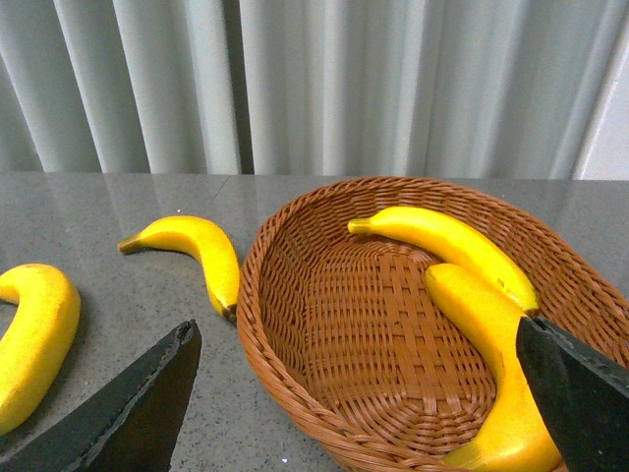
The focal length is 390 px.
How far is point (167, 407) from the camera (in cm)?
8.2
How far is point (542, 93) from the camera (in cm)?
58.7
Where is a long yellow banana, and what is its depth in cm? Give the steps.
Location: (435, 231)
Opposite edges: (376, 213), (529, 281)
Size in pixels = √((529 - 376)² + (281 - 213)²) = 167 px
Actual size ≈ 16.0 cm
Distance = focal length × actual size / size in pixels = 390 × 16.0 / 167 = 37.4 cm
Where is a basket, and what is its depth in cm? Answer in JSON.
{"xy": [346, 338], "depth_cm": 30.1}
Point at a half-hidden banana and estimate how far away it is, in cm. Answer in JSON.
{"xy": [512, 442], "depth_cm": 19.0}
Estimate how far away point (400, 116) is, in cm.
61.1
